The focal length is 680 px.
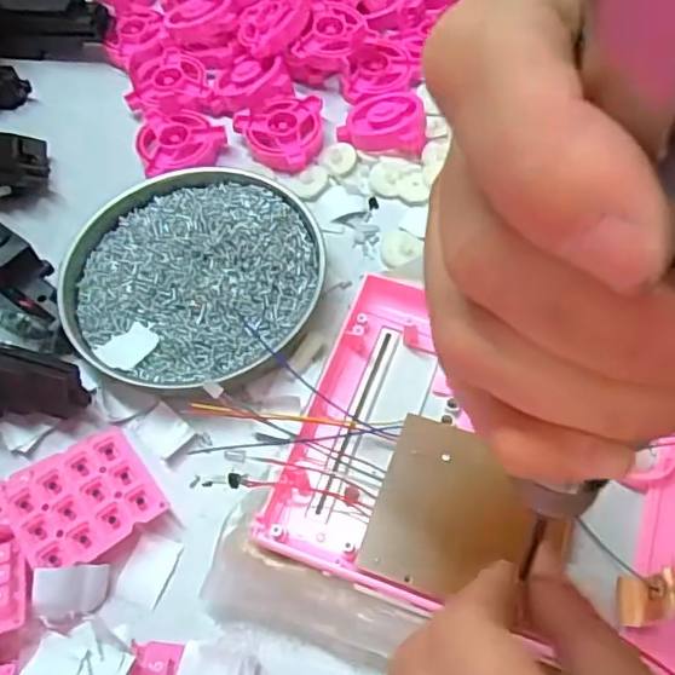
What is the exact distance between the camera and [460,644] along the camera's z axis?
170mm

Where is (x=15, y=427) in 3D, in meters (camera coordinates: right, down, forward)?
(-0.159, 0.044, 0.335)

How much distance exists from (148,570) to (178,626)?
2.8cm

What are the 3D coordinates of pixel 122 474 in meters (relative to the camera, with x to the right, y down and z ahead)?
(-0.098, 0.062, 0.309)

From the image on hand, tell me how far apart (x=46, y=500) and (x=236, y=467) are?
0.084 m

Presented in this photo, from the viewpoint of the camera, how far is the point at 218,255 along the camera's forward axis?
1.214ft

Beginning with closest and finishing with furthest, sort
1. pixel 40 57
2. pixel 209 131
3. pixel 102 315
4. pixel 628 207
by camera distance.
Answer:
pixel 628 207, pixel 102 315, pixel 209 131, pixel 40 57

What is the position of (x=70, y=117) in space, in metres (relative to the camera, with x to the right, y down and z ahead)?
(-0.175, -0.144, 0.445)

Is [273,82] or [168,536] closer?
[168,536]

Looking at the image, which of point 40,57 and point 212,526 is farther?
point 40,57

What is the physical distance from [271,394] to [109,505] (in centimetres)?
8.9

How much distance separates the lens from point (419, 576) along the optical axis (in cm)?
25.5

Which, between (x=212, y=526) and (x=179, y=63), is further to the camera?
(x=179, y=63)

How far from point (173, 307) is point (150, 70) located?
18.3cm

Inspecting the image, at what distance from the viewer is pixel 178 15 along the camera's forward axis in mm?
452

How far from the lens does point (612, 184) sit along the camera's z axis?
0.278ft

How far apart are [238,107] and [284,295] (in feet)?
0.476

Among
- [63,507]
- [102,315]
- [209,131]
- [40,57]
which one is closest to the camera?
[63,507]

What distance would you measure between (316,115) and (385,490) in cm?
25.2

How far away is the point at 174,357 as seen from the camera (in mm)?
346

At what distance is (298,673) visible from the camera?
0.277 meters

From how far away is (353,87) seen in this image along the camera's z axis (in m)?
0.431

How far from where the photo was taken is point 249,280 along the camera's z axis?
0.364 m
